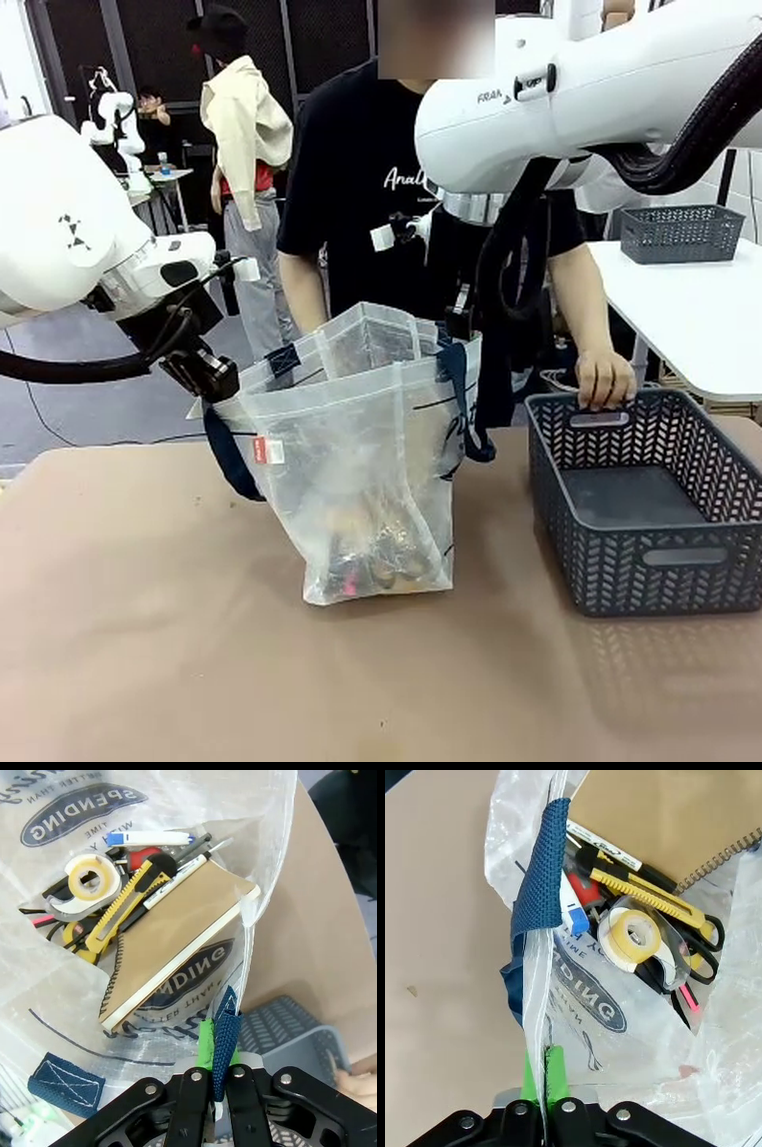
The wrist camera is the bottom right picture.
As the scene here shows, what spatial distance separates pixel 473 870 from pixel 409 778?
0.147 metres

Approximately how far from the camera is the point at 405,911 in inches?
13.06

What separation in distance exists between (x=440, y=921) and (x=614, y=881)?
21.1 cm

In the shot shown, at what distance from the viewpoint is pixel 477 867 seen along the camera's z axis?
13.76 inches

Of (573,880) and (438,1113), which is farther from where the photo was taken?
(438,1113)

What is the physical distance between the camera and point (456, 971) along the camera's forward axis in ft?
1.115

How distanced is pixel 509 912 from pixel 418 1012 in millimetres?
141

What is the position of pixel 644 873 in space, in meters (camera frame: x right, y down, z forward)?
(0.045, -0.054, 0.213)

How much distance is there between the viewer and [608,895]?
21.2cm

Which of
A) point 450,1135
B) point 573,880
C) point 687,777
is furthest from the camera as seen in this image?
point 573,880

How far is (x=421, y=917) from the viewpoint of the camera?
13.18 inches

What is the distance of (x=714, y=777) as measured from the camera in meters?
0.147

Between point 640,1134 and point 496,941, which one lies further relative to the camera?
point 496,941

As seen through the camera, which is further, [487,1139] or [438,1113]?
[438,1113]

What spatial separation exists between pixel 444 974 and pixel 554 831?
0.883 ft

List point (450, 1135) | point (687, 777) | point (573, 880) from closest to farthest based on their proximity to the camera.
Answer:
1. point (450, 1135)
2. point (687, 777)
3. point (573, 880)

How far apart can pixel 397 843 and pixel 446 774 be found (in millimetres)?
101

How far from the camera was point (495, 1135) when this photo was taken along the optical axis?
96 millimetres

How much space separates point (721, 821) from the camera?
0.547 feet

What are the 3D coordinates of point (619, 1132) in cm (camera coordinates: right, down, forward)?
(1.4, 5.3, 9.6)

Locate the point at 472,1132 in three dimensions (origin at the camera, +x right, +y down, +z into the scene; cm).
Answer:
(-3.1, 5.2, 9.3)

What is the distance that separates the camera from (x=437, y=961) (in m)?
0.336

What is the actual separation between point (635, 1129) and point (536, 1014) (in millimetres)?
60
